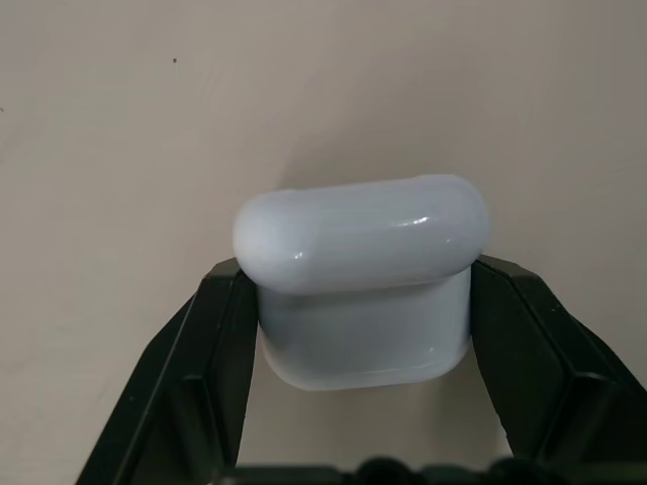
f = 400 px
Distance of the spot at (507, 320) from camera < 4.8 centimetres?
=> no
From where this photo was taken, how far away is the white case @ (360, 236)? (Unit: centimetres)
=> The white case @ (360, 236) lies at roughly 7.1 centimetres from the camera.
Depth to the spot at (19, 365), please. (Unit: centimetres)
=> The spot at (19, 365) has a depth from the camera of 10.7 centimetres.
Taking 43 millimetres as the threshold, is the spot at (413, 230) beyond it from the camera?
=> yes
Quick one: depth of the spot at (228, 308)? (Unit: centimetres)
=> Looking through the camera, the spot at (228, 308) is about 7.1 centimetres away.
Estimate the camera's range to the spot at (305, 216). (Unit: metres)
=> Measured from the camera, the spot at (305, 216) is 0.072 metres away.
